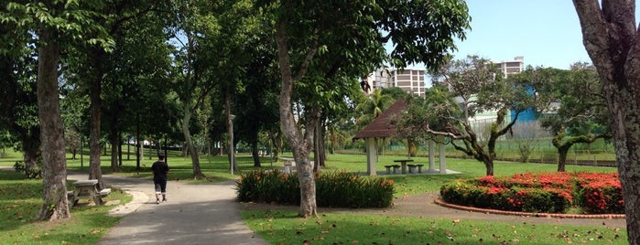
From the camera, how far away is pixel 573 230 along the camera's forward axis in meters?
9.34

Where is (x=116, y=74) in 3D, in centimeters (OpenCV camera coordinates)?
(-873, -206, 2106)

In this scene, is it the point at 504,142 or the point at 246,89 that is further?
the point at 504,142

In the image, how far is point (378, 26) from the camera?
501 inches

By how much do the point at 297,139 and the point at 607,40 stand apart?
23.3 feet

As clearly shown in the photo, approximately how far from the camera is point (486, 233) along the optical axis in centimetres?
899

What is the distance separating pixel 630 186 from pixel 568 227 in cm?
562

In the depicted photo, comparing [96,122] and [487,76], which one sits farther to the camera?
[487,76]

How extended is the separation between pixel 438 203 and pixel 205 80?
16.7 meters

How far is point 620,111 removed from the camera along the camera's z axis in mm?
4879

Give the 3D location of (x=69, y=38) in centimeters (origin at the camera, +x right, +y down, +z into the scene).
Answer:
(-486, -162, 951)

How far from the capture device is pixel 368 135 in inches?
1097

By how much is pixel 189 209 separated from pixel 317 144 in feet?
67.6

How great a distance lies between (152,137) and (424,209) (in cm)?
2982

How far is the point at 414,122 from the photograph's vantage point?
2328cm

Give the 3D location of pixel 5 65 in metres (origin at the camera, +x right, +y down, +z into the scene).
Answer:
(-14.26, -2.60, 22.27)

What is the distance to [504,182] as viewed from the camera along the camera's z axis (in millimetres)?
13555

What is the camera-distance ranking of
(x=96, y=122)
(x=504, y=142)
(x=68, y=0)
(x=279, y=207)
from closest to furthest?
(x=68, y=0) → (x=279, y=207) → (x=96, y=122) → (x=504, y=142)

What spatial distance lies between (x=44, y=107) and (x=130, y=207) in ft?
12.7

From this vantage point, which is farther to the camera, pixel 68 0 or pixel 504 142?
pixel 504 142

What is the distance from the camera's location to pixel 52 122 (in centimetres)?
1098

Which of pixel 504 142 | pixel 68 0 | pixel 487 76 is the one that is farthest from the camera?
pixel 504 142

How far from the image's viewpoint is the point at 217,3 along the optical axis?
23062mm
